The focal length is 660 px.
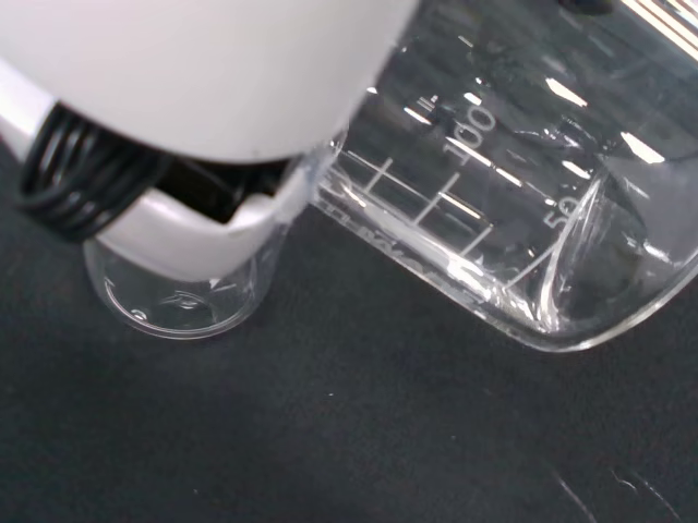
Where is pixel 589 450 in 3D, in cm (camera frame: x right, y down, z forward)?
(8.4, 6.7, 23.9)

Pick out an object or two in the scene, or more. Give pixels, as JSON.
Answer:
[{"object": "handheld beaker", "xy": [514, 174]}]

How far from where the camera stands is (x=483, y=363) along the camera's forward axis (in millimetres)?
246

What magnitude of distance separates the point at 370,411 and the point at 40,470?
0.331 feet

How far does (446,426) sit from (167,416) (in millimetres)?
93

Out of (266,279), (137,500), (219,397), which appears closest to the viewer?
(137,500)

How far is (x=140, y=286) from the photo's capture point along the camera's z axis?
0.225m

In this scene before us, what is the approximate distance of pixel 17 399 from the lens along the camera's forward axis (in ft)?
0.652

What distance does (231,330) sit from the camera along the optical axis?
0.745ft

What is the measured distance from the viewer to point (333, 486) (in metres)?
0.210

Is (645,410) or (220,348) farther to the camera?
(645,410)

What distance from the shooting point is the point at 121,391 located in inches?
8.17

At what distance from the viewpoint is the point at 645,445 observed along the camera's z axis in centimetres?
24.6

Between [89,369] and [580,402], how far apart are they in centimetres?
17.1

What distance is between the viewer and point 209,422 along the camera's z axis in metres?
0.210

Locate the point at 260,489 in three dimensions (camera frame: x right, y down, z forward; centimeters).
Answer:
(-2.8, 6.9, 20.3)

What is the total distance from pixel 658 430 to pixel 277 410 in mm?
143

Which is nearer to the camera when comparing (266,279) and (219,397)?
(219,397)
